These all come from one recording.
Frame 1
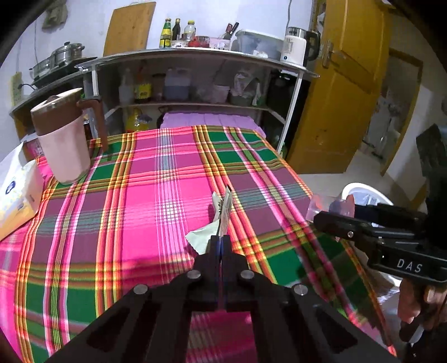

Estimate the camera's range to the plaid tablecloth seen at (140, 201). The plaid tablecloth seen at (140, 201) sits 7.6 inches from the camera.
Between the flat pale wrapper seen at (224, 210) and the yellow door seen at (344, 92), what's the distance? As the crow flies, the flat pale wrapper seen at (224, 210) to the yellow door seen at (344, 92) is 48.2 inches.
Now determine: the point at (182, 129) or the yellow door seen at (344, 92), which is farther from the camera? Between the point at (182, 129) and the yellow door seen at (344, 92), the greater distance from the camera belongs to the yellow door seen at (344, 92).
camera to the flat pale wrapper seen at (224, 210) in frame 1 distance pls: In camera coordinates, the flat pale wrapper seen at (224, 210) in frame 1 has a depth of 5.8 inches.
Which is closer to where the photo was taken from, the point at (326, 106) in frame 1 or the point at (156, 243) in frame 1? The point at (326, 106) in frame 1 and the point at (156, 243) in frame 1 differ in depth, and the closer of them is the point at (156, 243) in frame 1.
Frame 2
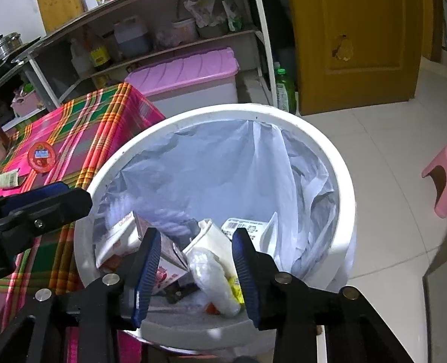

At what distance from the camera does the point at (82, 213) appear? From where the picture was taken, the point at (82, 213) is about 4.7 inches away.
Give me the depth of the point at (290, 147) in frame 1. The scene depth at the point at (290, 147) in frame 1 is 41.6 inches.
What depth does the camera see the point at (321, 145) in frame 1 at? The estimated depth of the point at (321, 145) in frame 1 from the camera is 41.4 inches.
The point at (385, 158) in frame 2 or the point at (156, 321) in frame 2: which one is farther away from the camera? Given the point at (385, 158) in frame 2 and the point at (156, 321) in frame 2, the farther one from the lens is the point at (385, 158) in frame 2.
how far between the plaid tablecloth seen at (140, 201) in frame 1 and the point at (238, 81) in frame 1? The plaid tablecloth seen at (140, 201) in frame 1 and the point at (238, 81) in frame 1 are 37.4 inches apart.
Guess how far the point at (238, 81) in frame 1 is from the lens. The range from the camera to the point at (238, 81) in frame 1 is 33.0 inches.
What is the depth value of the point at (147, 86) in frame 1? From the lens, the point at (147, 86) in frame 1 is about 31.9 inches away.
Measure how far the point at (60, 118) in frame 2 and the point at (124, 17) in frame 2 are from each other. The actual distance between the point at (60, 118) in frame 2 and the point at (124, 17) in frame 2 is close to 36.0 inches.
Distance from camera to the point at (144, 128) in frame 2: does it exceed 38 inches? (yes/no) no
